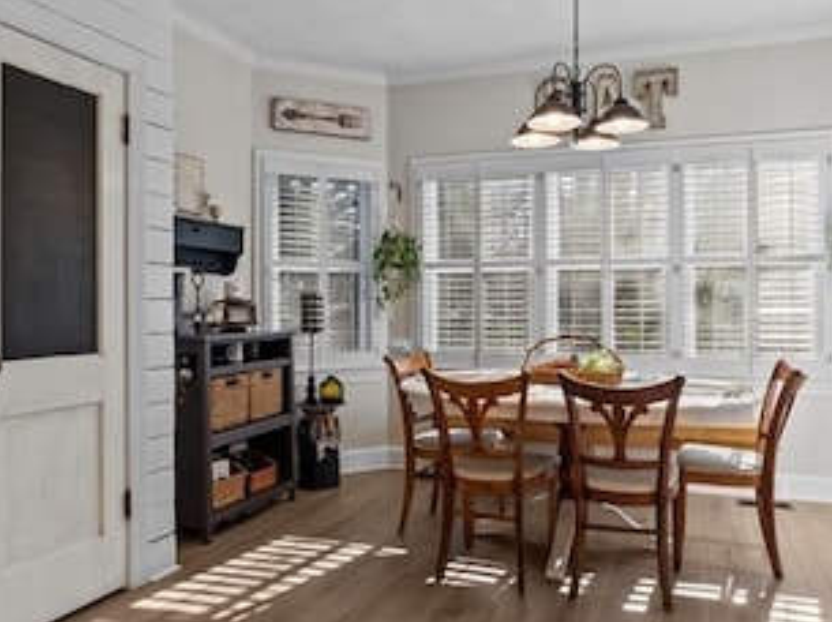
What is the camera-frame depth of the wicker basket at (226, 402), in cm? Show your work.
Edge pixels: (229, 375), (229, 428)
Actual size across the view ≈ 28.6 cm
Apparent size = 428 - 375 = 53 px
Focal length ≈ 740 px
Distance = focal length · actual size / apparent size = 740 · 28.6 / 53 = 399.3 cm
